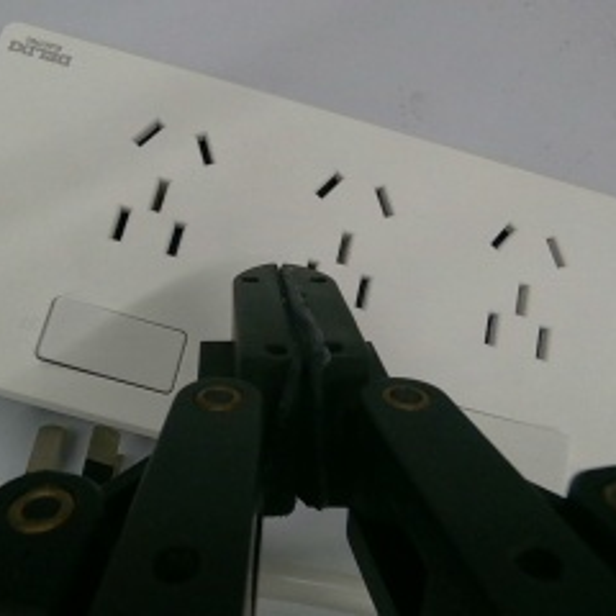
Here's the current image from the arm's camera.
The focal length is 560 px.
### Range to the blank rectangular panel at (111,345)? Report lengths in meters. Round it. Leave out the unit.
0.12

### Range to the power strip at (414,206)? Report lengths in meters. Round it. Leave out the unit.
0.13

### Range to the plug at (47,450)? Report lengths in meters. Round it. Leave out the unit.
0.13

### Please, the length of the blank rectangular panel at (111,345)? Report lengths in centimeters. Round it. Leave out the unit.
3

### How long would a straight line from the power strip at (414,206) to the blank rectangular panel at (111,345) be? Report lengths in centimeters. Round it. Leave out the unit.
8

